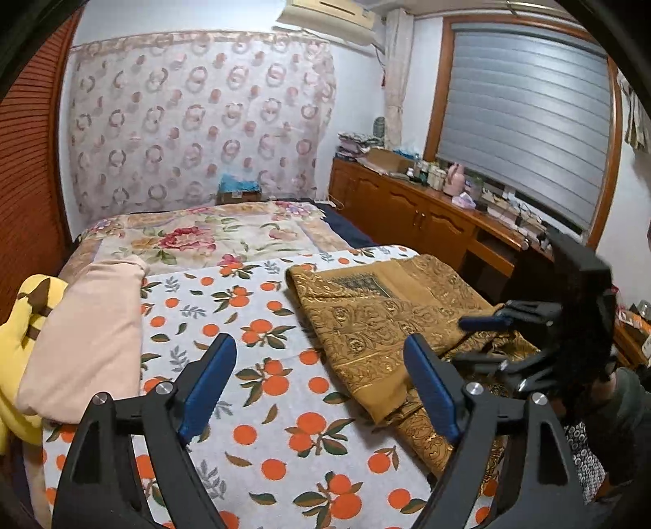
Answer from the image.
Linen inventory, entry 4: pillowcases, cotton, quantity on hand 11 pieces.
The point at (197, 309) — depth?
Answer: 29 centimetres
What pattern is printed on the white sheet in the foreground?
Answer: The sheet is printed with orange fruits and green leaves.
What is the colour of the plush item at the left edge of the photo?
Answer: The plush item is mainly yellow.
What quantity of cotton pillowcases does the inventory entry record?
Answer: 11 pieces
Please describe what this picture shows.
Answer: The picture shows a bedroom in which robotic gripper arms are positioned over a bed with folded textiles on it, with wooden cabinets and a window beyond.
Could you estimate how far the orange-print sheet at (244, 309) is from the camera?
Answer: 31 centimetres
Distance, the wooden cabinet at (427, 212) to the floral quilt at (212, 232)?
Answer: 125 centimetres
